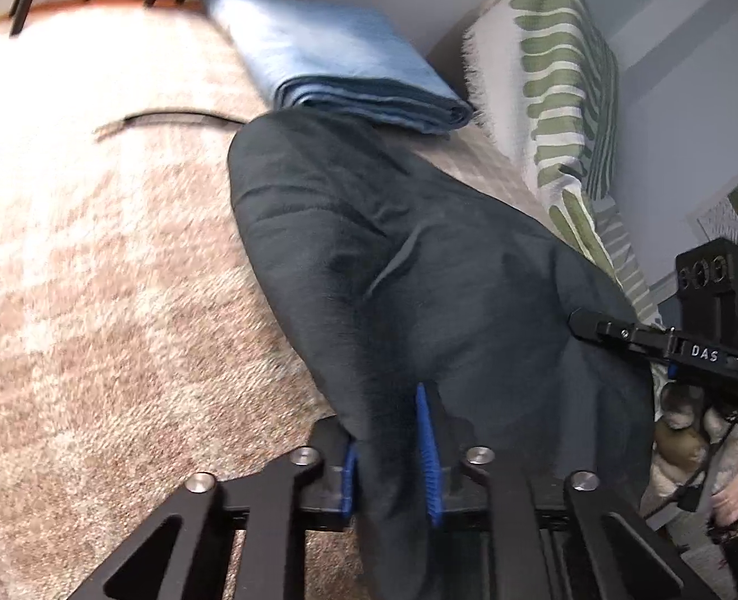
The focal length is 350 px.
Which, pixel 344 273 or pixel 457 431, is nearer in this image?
pixel 457 431

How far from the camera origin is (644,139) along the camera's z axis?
0.957 meters

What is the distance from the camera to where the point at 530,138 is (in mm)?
515

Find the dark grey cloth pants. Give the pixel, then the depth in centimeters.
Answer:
(427, 276), 16.9 centimeters

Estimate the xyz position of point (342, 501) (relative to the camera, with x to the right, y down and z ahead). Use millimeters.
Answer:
(-7, 45, 67)

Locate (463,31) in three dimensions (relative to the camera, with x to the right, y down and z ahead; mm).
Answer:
(183, -556, 524)

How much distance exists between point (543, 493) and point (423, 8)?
28.83 inches

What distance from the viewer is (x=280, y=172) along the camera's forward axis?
148mm

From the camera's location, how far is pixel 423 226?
18.7cm

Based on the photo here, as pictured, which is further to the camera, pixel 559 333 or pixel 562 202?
pixel 562 202

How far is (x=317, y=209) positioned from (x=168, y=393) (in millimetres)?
96

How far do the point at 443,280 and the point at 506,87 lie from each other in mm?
536

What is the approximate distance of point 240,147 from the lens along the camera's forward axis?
0.506ft

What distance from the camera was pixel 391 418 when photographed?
0.104 meters

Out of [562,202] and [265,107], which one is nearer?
[265,107]

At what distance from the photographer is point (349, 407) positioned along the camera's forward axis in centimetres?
9.9

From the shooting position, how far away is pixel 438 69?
0.589m

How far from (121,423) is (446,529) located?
0.109 meters
